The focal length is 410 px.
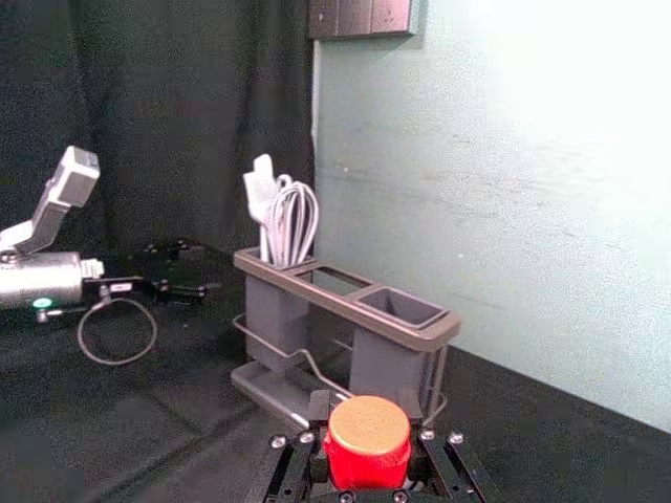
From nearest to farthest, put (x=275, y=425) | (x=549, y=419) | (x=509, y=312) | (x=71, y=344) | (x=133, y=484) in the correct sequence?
(x=133, y=484), (x=275, y=425), (x=549, y=419), (x=71, y=344), (x=509, y=312)

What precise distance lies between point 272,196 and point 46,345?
36.6 cm

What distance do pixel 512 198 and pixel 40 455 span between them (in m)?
0.795

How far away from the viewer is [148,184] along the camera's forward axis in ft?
2.916

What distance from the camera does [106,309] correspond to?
2.008ft

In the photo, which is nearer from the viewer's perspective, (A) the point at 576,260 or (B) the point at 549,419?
(B) the point at 549,419

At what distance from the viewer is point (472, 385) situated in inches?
20.43

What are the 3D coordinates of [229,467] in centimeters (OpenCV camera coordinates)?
(-9.6, 19.6, 37.3)

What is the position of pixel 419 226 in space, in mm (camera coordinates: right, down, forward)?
(191, -58, 927)

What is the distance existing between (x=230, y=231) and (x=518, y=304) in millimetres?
685

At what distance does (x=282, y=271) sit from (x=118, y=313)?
1.148ft

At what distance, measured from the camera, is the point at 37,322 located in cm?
56.6

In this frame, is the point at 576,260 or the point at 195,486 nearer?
the point at 195,486

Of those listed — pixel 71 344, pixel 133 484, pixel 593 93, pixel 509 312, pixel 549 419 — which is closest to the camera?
pixel 133 484

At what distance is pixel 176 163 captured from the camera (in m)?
0.909

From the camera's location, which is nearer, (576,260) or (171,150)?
(576,260)

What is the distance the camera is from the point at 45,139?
73.3 centimetres

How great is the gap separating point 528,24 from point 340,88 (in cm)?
42.0

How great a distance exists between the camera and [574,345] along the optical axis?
2.552 feet

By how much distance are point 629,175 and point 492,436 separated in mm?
510

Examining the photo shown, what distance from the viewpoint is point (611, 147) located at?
679 mm

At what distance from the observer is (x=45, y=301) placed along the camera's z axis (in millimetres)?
425

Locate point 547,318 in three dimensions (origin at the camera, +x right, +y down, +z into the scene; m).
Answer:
(0.413, 0.127, 0.797)
